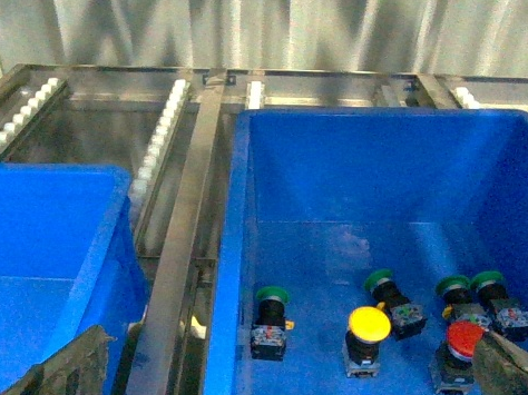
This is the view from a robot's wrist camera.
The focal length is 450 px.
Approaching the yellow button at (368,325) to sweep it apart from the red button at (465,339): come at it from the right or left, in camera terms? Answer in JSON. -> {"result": "right"}
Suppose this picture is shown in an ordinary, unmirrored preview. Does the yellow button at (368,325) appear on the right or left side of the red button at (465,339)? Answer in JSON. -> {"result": "left"}
